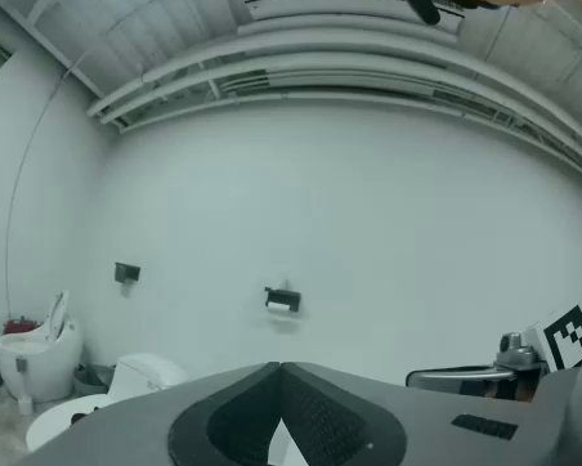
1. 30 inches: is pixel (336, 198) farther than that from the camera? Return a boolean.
True
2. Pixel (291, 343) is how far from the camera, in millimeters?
Maybe 874 millimeters.
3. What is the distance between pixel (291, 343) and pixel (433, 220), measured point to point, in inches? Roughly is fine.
Close to 40 inches.
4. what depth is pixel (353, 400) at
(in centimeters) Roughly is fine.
The camera is 5 centimeters from pixel (353, 400).
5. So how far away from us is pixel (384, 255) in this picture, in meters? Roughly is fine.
Roughly 0.97 meters.
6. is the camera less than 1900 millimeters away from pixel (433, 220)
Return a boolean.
True
